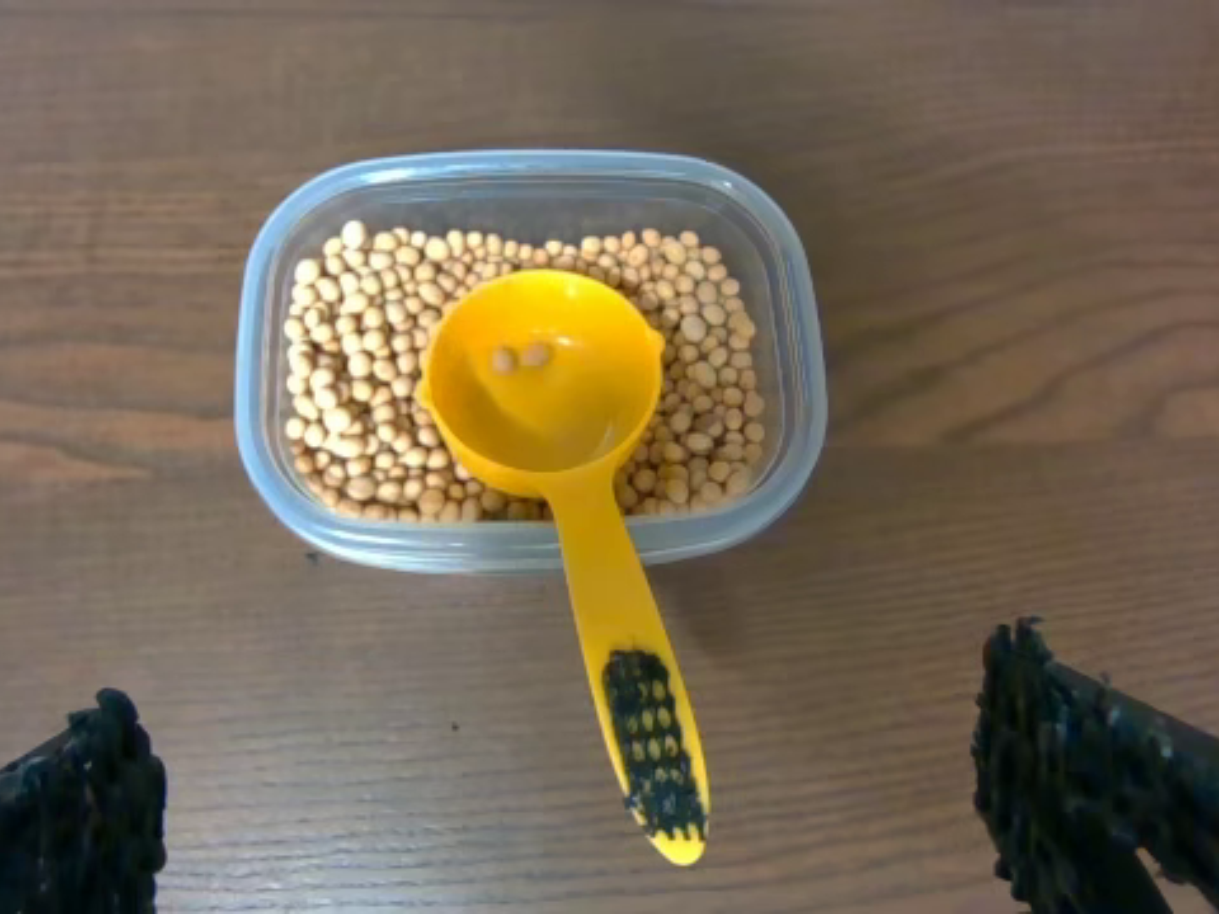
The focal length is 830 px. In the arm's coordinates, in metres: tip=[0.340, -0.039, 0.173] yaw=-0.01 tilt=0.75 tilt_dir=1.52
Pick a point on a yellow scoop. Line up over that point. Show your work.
Yellow scoop: at (544, 382)
Going straight down, the gripper lands at: (514, 733)
Offset right in the picture ≈ 0.007 m
Offset up in the picture ≈ 0.104 m
Picture right, in the arm's axes = (cos(yaw), sin(yaw)) = (cos(-0.01), sin(-0.01)) = (1.000, -0.010)
Picture up, in the arm's axes = (-sin(yaw), cos(yaw)) = (0.010, 1.000)
Move = offset right · picture right + offset up · picture up = 0.007 · (1.000, -0.010) + 0.104 · (0.010, 1.000) = (0.008, 0.104) m
New position = tip + move = (0.340, -0.039) + (0.008, 0.104) = (0.348, 0.065) m
Length of the move = √(0.008² + 0.104²) = 0.104 m
Lined up already (within 0.02 m)? 0.104 ≥ 0.02, so no
